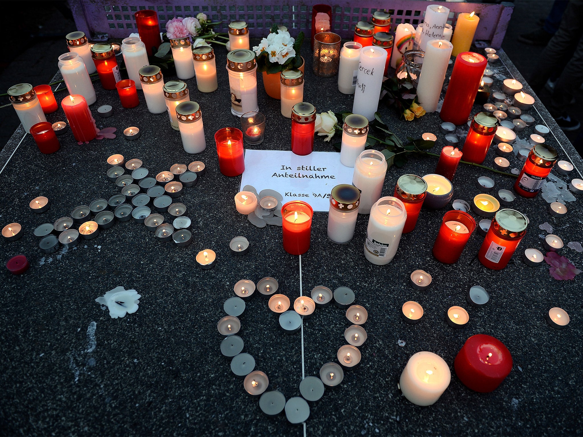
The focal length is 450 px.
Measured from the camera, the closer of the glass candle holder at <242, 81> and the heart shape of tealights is the heart shape of tealights.
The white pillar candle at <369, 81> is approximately 58 mm in width.
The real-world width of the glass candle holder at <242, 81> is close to 63 mm.
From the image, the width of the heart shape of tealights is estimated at 227 mm.
